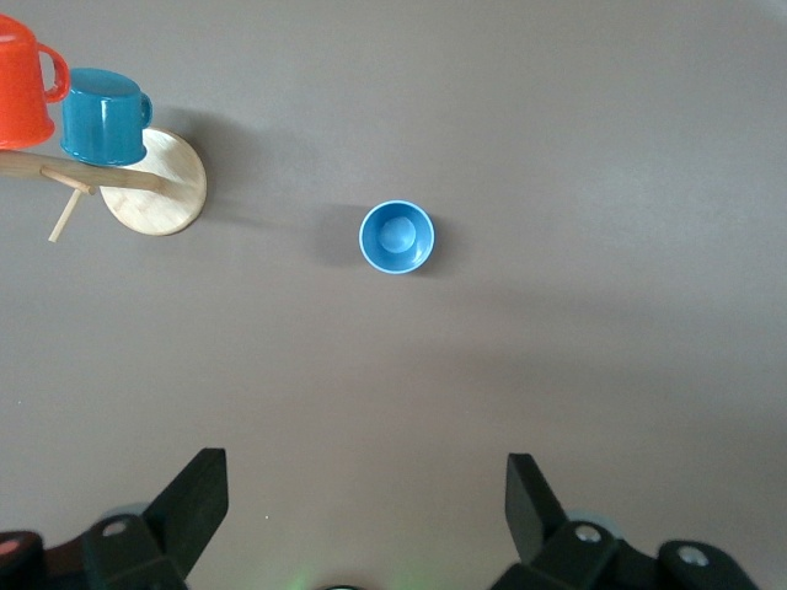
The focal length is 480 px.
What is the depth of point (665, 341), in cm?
63.2
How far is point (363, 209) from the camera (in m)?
0.601
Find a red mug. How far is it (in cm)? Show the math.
Position in the image: (26, 123)
Edges: (35, 37), (35, 144)
Span in pixels = 144 - 37 = 107 px
Real span: about 7.1 cm
Depth = focal length * real span / span in pixels = 480 * 7.1 / 107 = 31.9 cm
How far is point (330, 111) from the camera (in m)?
0.579
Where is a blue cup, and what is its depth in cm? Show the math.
Position in the image: (107, 111)
Edges: (98, 165), (113, 73)
Span in pixels = sqrt((113 - 98)^2 + (165 - 73)^2) = 93 px
Real span: about 8.7 cm
Depth = focal length * real span / span in pixels = 480 * 8.7 / 93 = 44.9 cm
